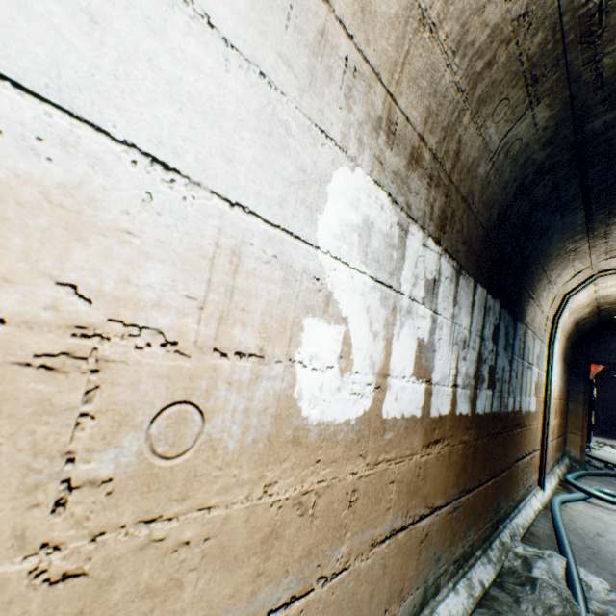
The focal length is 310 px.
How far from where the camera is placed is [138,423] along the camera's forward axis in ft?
1.86

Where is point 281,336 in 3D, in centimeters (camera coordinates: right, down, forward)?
(-7, 7, 81)

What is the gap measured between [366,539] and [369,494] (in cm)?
16

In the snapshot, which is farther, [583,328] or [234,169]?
[583,328]

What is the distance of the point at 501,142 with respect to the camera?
177cm

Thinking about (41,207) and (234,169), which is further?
(234,169)

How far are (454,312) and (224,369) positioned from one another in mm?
1414

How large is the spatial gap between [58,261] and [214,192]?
315 mm

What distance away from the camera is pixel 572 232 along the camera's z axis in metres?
2.97

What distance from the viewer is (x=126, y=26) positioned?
54 centimetres

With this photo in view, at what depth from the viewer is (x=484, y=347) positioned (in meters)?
2.11

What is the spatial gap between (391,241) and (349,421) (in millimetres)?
681

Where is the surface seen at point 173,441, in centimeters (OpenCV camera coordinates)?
(-27, 27, 62)

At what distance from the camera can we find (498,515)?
252cm

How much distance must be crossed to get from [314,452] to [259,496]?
20 centimetres

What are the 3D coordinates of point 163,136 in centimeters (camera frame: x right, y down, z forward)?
(-27, -33, 58)

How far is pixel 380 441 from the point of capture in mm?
1178

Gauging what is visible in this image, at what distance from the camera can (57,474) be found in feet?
1.60

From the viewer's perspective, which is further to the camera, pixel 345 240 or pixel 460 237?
pixel 460 237

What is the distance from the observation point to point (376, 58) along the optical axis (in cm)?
104

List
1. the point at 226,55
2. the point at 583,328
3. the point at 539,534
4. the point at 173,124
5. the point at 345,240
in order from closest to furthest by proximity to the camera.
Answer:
the point at 173,124, the point at 226,55, the point at 345,240, the point at 539,534, the point at 583,328

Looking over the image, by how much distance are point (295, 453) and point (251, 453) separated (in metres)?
0.16

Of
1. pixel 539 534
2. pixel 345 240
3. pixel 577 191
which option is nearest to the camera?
pixel 345 240
